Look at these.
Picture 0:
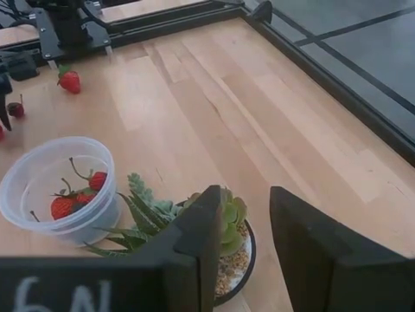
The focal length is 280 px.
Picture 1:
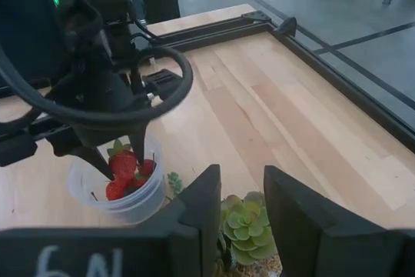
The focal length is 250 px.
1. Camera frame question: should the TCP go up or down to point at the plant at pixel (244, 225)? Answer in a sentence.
In the wrist camera image, pointing straight at the plant at pixel (244, 225) requires the gripper to move down.
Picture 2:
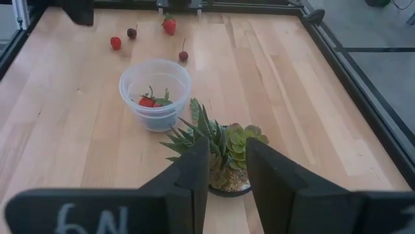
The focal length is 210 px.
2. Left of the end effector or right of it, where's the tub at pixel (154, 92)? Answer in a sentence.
The tub at pixel (154, 92) lies to the gripper's left.
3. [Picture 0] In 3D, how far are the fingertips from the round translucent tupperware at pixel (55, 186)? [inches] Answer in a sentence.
The distance from the fingertips to the round translucent tupperware at pixel (55, 186) is 11.5 inches.
